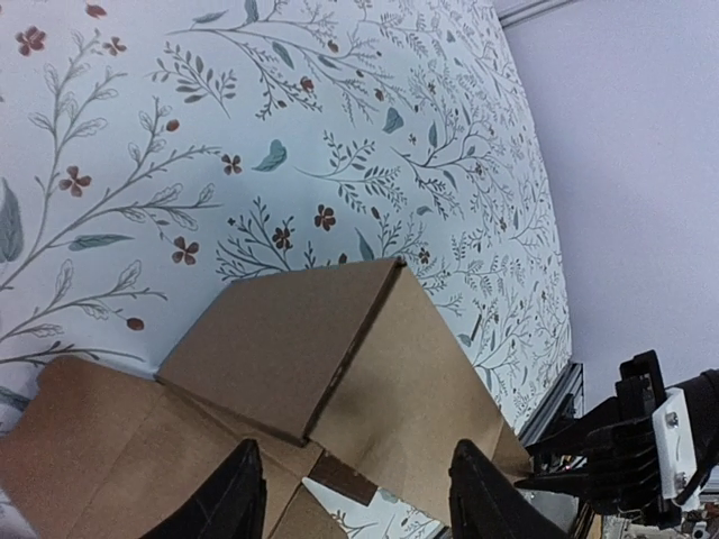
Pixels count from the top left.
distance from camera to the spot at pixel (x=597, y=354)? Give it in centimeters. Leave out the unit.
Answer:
63.7
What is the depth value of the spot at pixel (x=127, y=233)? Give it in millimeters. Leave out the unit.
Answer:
151
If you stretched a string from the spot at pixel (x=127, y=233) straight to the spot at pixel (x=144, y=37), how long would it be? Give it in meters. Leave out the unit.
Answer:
0.108
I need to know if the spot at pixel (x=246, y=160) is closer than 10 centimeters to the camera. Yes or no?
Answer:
No
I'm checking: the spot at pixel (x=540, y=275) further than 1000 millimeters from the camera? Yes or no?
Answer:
No
